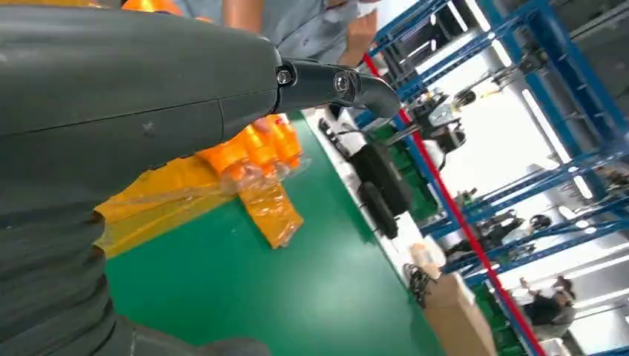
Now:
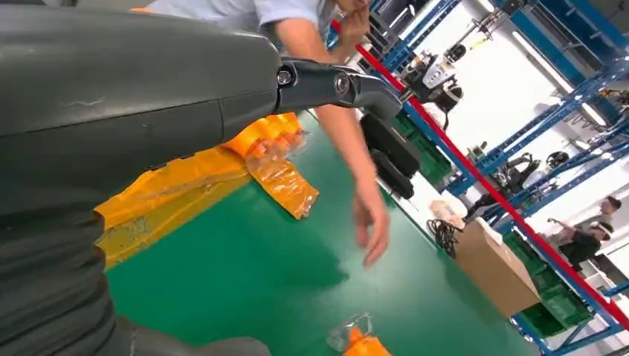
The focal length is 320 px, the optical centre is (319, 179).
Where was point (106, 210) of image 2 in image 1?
hidden
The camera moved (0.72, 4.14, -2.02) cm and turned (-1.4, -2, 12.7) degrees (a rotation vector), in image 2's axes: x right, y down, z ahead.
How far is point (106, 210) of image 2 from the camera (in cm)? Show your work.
Same point in image 1: hidden, so can't triangulate
Depth ≈ 31.8 cm
